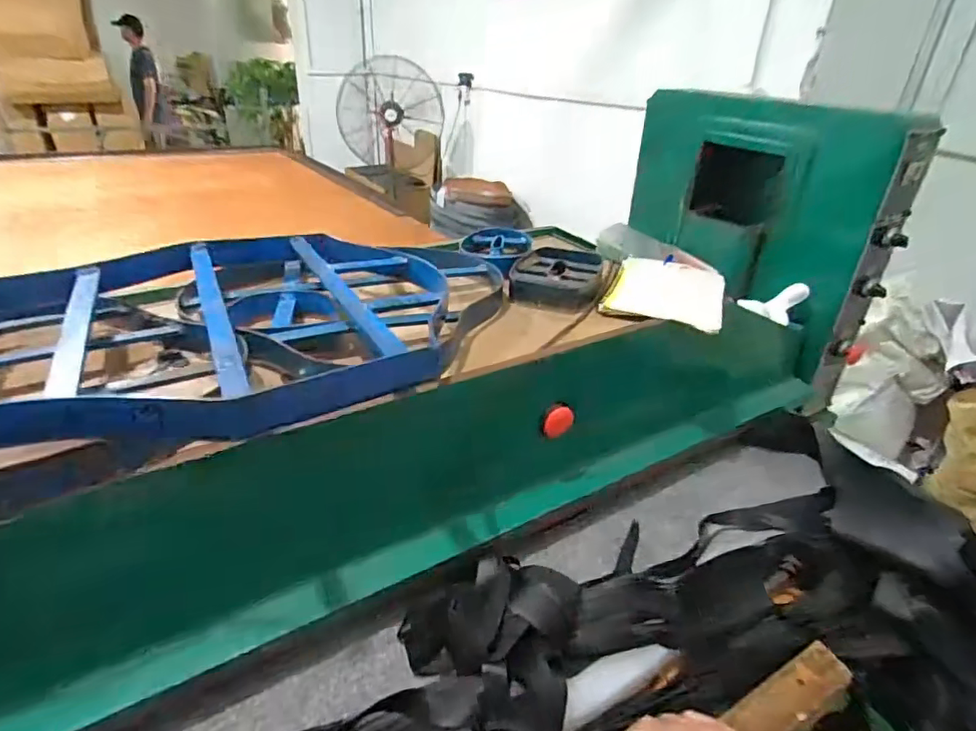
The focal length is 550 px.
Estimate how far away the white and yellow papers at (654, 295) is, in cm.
74.4
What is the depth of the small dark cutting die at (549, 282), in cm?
75.2
